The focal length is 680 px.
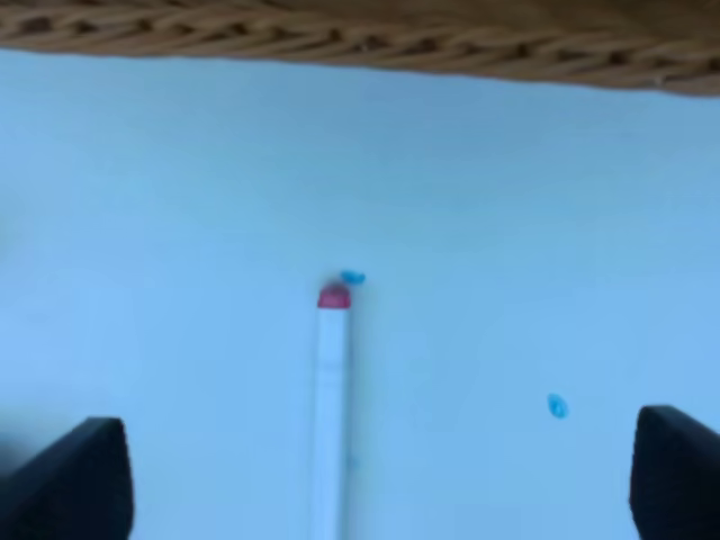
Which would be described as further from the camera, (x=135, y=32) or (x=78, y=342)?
(x=78, y=342)

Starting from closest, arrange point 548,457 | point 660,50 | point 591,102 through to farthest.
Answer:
point 660,50, point 591,102, point 548,457

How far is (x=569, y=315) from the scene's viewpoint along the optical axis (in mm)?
273

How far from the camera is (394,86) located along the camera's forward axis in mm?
250

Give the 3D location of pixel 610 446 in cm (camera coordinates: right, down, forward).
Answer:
(10.6, 7.2, 28.9)

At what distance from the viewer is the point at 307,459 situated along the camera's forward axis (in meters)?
0.289

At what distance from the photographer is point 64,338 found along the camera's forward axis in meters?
0.273

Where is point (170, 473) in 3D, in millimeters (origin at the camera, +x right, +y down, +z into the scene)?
(-80, 84, 288)

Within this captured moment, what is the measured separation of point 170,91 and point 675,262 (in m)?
0.203

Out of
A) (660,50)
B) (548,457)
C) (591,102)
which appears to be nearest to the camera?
(660,50)

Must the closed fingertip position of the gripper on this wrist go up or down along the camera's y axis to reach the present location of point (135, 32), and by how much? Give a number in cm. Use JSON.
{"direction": "up", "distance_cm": 9.7}

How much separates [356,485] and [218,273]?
0.357ft

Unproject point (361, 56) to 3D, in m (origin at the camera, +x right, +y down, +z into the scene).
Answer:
(0.001, -0.060, 0.187)

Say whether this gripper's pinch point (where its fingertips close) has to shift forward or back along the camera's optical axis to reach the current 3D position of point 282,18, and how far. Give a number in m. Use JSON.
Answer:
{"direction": "forward", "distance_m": 0.064}

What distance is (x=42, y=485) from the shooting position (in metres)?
0.093

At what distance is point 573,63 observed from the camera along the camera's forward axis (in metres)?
0.188

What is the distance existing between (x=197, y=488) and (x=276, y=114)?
0.526 feet

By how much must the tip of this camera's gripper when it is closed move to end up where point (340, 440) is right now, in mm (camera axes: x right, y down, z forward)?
(-13, 39, 165)

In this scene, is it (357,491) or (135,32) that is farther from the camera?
(357,491)

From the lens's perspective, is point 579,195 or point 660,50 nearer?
point 660,50

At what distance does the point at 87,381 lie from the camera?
10.92 inches

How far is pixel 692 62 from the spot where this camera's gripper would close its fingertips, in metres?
0.137

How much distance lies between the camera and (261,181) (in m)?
0.258

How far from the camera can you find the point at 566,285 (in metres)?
0.270

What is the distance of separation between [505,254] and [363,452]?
0.103 m

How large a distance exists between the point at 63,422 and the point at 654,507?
24.1cm

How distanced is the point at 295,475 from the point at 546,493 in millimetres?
108
